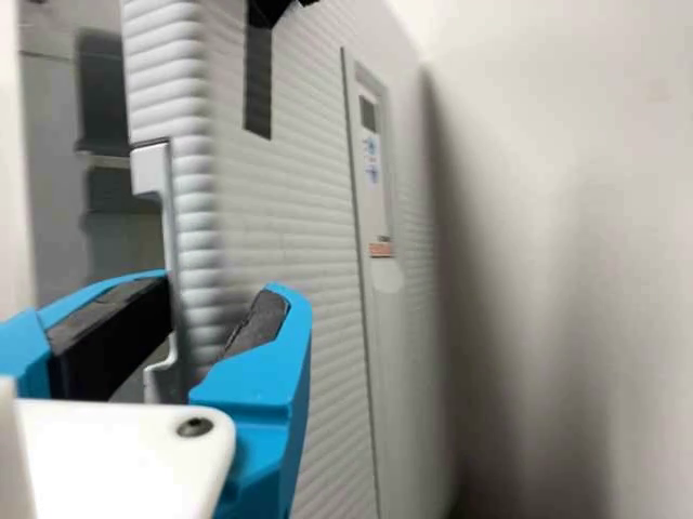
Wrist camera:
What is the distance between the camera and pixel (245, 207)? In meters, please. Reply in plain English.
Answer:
The camera is separated from pixel (245, 207) by 0.149 meters.
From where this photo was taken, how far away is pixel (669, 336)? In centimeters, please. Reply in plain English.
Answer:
The camera sees pixel (669, 336) at a depth of 36.1 centimeters.
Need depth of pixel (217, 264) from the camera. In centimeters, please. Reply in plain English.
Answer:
From the lens, pixel (217, 264) is about 13.5 centimeters away.
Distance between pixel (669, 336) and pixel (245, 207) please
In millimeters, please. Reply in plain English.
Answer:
A straight line from pixel (669, 336) to pixel (245, 207) would be 350 millimeters long.
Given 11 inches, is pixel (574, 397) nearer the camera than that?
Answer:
no
